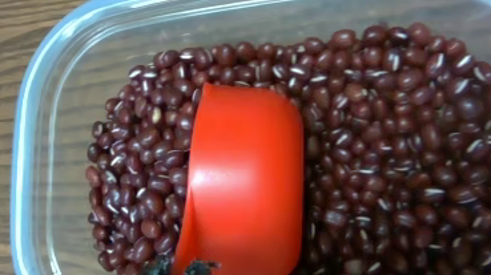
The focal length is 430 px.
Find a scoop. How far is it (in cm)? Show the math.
Pixel: (241, 225)
Endpoints: (187, 190), (303, 200)
Size in pixels = sqrt((303 - 187)^2 + (200 - 190)^2) = 116 px
Actual size ≈ 3.3 cm
Distance from the camera = focal length * actual size / size in pixels = 430 * 3.3 / 116 = 12.2 cm
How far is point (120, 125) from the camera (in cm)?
16.3
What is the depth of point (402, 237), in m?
0.13
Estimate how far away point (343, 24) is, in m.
0.14
